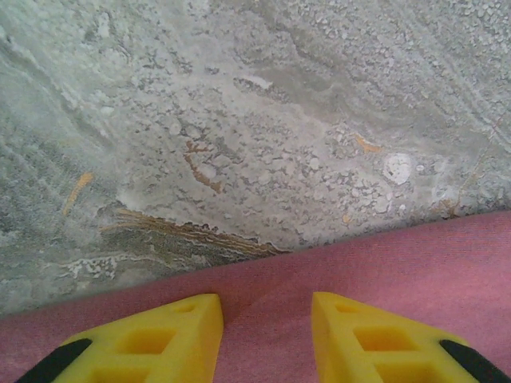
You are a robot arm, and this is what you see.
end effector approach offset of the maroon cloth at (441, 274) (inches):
0.5
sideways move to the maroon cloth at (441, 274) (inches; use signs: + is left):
-2.3
